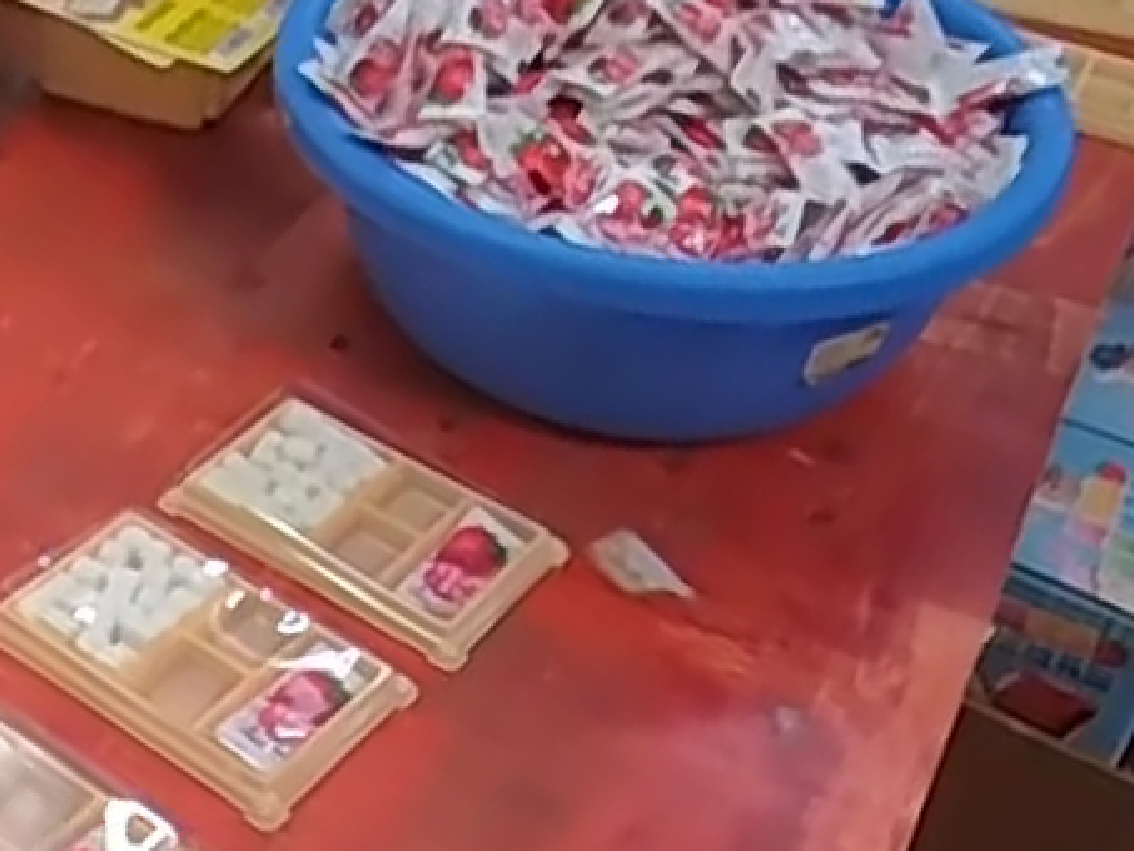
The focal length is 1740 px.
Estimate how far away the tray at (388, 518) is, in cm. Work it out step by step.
Edges: (218, 444), (511, 611)
True size ≈ 12.9 cm
Size in the image = √((511 − 218)² + (611 − 444)²) = 337 px
Depth = focal length × true size ÷ size in the image = 1740 × 12.9 ÷ 337 = 66.6 cm
